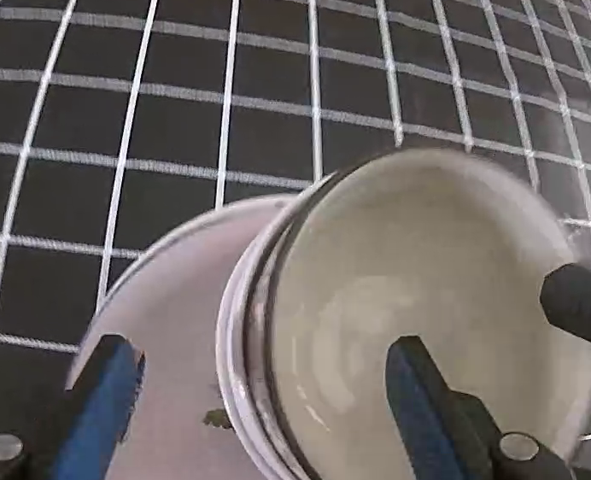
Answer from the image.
[request] Can you tell me which is farther away, the point at (419,54) or the table at (165,61)?
[reply] the point at (419,54)
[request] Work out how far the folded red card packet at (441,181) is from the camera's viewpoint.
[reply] not found
